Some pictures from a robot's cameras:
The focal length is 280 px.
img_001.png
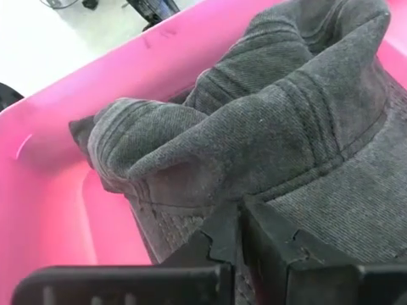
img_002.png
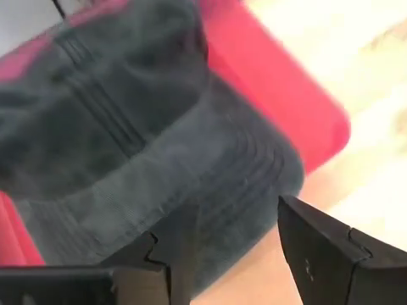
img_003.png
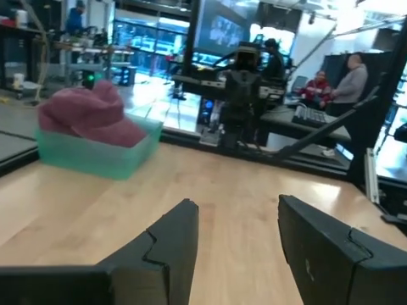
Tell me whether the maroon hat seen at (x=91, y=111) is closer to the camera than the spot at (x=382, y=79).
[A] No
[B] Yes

[B] Yes

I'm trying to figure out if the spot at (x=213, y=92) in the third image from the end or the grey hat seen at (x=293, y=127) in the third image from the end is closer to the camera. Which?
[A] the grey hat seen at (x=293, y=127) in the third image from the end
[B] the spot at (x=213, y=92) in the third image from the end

[A] the grey hat seen at (x=293, y=127) in the third image from the end

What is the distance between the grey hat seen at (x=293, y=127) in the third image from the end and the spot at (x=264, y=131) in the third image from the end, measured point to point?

1.2cm

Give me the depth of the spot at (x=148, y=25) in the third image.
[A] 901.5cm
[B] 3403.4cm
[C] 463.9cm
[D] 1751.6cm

[C] 463.9cm

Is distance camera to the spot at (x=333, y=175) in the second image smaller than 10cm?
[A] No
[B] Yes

[A] No

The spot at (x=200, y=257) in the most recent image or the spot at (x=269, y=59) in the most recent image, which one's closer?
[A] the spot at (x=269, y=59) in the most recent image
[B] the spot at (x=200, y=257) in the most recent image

[B] the spot at (x=200, y=257) in the most recent image

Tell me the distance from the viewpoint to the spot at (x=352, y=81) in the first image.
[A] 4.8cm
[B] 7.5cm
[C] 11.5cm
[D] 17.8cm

[C] 11.5cm

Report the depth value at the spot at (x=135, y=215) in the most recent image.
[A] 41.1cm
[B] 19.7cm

[A] 41.1cm

